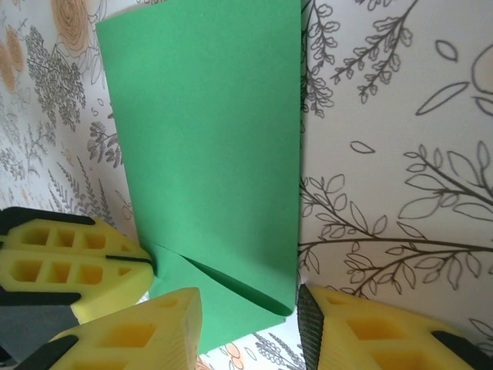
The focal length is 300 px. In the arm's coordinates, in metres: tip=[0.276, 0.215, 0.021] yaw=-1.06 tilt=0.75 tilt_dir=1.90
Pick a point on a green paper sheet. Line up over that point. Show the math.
Green paper sheet: pixel (202, 73)
Going straight down, the gripper lands at: (272, 284)
Error right in the image ≈ -0.026 m
Error up in the image ≈ 0.066 m
Image right, in the arm's axes = (cos(yaw), sin(yaw)) = (cos(-1.06), sin(-1.06)) = (0.489, -0.872)
Image up, in the arm's axes = (-sin(yaw), cos(yaw)) = (0.872, 0.489)
Move = error right · image right + error up · image up = -0.026 · (0.489, -0.872) + 0.066 · (0.872, 0.489) = (0.045, 0.055) m
New position = tip + move = (0.276, 0.215) + (0.045, 0.055) = (0.321, 0.270) m
Distance to move = √(0.045² + 0.055²) = 0.071 m
Lined up before moving (within 0.02 m)? 0.071 ≥ 0.02, so no
